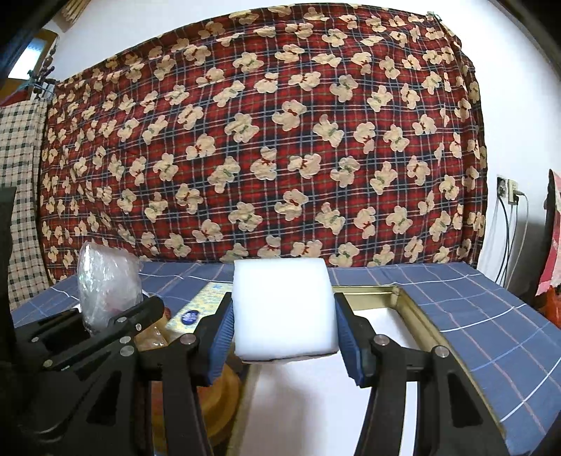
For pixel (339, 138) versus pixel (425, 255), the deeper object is pixel (425, 255).
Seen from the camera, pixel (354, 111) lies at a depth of 17in.
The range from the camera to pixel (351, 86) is 16in.
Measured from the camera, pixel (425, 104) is 16in away.
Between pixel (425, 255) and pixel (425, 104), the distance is 17in.
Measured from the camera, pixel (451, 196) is 18in away.
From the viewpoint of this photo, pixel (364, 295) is 12in away.
